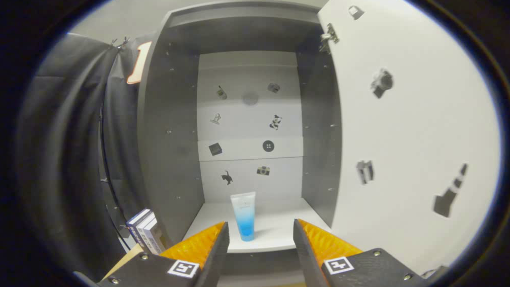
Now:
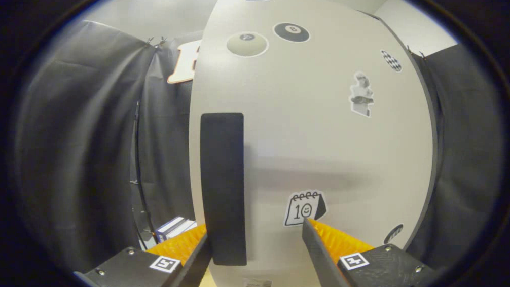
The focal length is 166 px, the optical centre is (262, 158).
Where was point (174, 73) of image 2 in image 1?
[133, 74]
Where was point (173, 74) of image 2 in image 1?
[132, 75]
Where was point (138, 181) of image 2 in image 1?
[107, 179]
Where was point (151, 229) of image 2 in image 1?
[125, 224]
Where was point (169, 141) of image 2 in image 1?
[130, 139]
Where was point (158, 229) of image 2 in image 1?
[129, 222]
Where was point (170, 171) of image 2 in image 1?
[133, 167]
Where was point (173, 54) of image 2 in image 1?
[133, 54]
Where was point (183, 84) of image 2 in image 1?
[140, 84]
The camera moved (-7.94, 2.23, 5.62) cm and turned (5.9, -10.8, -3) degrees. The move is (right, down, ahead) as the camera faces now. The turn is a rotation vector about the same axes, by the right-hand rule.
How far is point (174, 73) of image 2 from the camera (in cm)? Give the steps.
Match in image 1: (133, 74)
Lens distortion: too large to triangulate
Depth by eye: about 64.6 cm
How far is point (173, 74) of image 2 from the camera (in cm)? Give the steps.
Match in image 1: (132, 75)
Lens distortion: too large to triangulate
Depth by eye: about 64.7 cm
